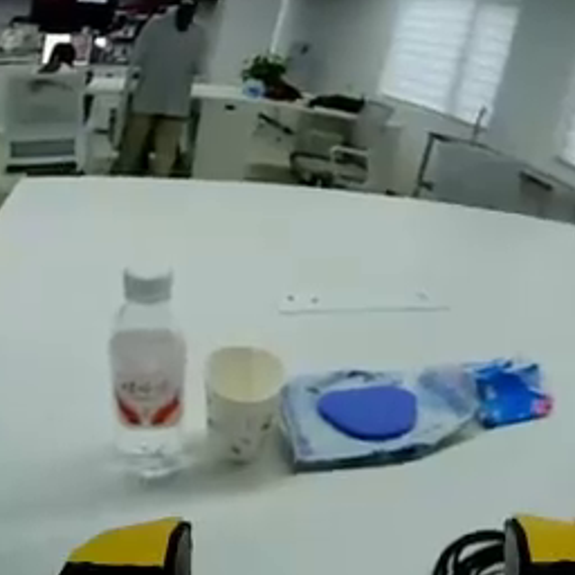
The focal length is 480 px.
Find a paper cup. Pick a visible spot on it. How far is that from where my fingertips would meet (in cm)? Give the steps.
Where the fingertips would meet: pixel (338, 501), depth ≈ 12.4 cm
Paper cup: pixel (245, 376), depth ≈ 38.1 cm
Forward = object depth - fingertip depth = 38.1 - 12.4 = 25.7 cm
Right of the fingertips ≈ -8.1 cm
Down from the fingertips ≈ -0.2 cm
Total distance = √(forward² + right² + down²) = √(25.7² + (-8.1)² + (-0.2)²) = 26.9 cm
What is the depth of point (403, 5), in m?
4.08
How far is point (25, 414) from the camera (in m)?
0.37
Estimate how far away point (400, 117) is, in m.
4.19
